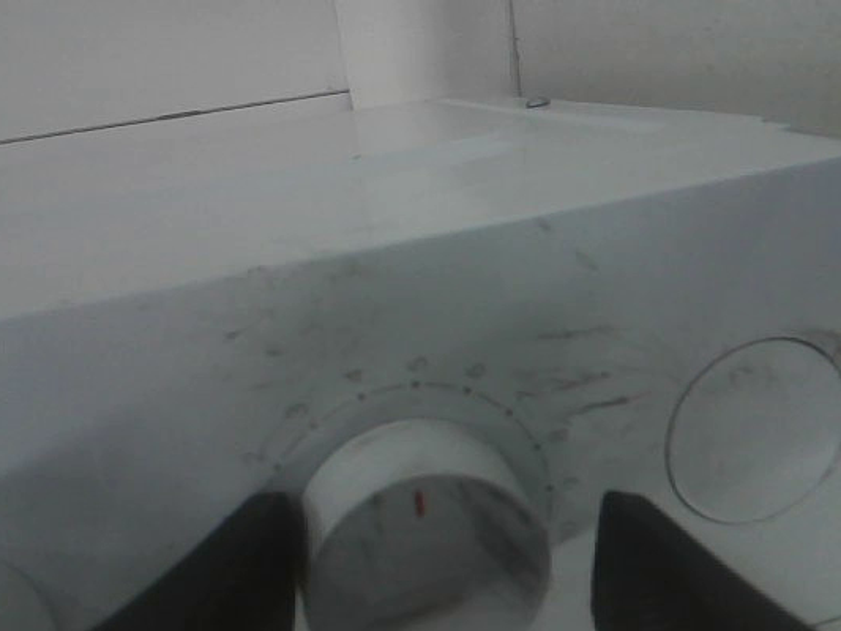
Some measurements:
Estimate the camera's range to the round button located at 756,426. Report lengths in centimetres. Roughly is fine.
14 centimetres.
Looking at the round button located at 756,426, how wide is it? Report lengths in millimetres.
35 millimetres.
